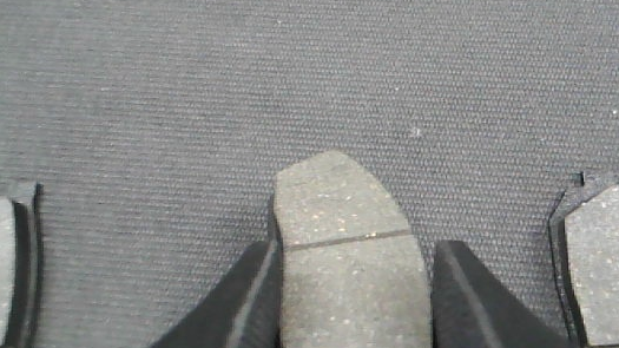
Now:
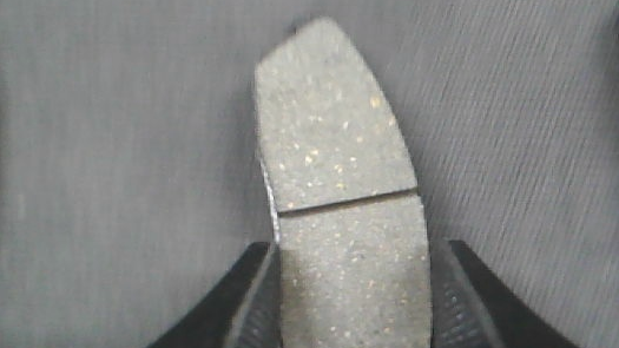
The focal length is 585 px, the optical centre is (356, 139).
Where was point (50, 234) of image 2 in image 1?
out of view
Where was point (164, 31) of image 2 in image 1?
[190, 215]
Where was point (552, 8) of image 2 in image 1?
[495, 218]
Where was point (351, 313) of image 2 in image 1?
moved
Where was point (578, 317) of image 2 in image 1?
out of view
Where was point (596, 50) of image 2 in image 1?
[528, 254]
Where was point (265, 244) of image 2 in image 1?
on the gripper
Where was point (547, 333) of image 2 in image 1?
on the gripper
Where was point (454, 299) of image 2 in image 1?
on the gripper
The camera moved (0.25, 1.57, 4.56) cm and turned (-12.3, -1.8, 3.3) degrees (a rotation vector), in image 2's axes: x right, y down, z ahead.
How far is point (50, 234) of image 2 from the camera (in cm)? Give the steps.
Same point in image 1: out of view, so can't triangulate
Depth by eye ≈ 16.2 cm
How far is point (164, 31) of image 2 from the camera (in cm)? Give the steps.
Same point in image 1: (190, 215)
Lens distortion: small
Corrected for the turn = (190, 215) rotated by (12.3, 1.8, -3.3) degrees = (212, 98)
Disparity in y = 98 − 31 = 67 px
Pixels from centre = 98 − 139 = -41 px
Depth = (focal length × move down − pixels from centre × move ahead) / disparity = (585 × 1.57 − (-41) × 4.56) / 67 = (918.45 − (-186.96)) / 67 = 1105.41 / 67 = 16.5 cm
